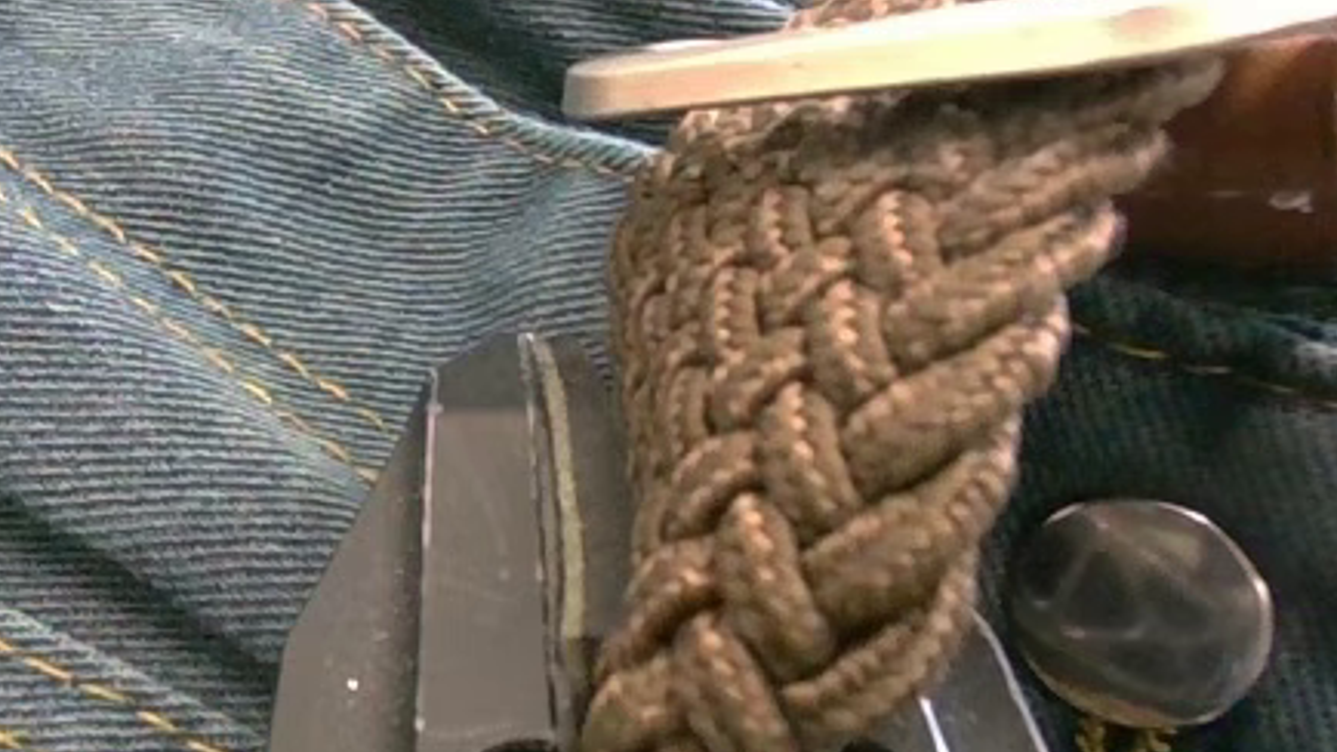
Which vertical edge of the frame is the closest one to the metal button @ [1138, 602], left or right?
right

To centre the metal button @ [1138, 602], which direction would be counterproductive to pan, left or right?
left

